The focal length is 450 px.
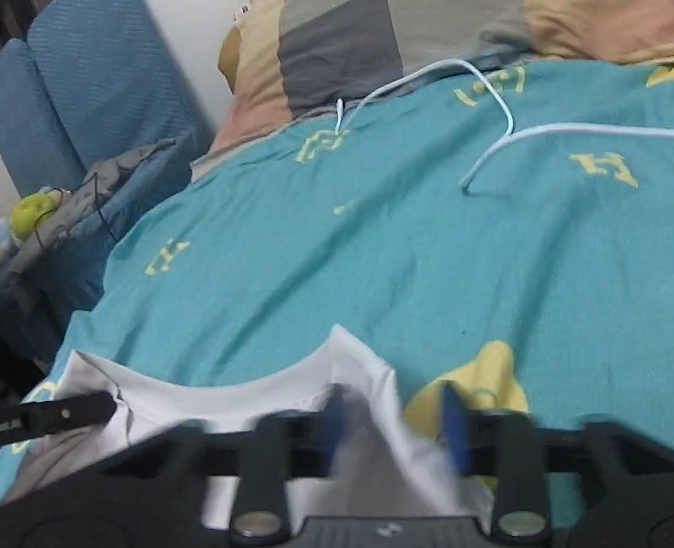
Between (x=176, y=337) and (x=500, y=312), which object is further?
(x=176, y=337)

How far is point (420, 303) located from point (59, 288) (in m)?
0.840

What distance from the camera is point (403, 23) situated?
1.714 ft

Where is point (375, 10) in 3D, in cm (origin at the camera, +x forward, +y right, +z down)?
(54.3, 4.3, -36.2)

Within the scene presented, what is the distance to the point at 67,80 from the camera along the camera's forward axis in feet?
3.074

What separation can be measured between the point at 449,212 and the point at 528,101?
0.172 metres

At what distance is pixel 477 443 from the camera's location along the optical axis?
0.088 m

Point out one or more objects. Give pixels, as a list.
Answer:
- light blue cable (596, 128)
- shirt (360, 372)

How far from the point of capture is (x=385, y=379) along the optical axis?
13.7cm

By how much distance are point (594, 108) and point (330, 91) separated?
1.154 feet

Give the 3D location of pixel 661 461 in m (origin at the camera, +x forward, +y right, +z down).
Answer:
(0.059, 0.057, 0.033)

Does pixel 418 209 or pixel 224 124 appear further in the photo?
pixel 224 124

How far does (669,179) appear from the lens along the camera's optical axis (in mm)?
217

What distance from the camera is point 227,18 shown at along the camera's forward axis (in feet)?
2.837

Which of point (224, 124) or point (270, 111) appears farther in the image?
point (224, 124)

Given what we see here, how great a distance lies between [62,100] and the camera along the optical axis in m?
0.963

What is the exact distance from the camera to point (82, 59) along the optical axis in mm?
911

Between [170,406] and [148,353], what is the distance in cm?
11.3
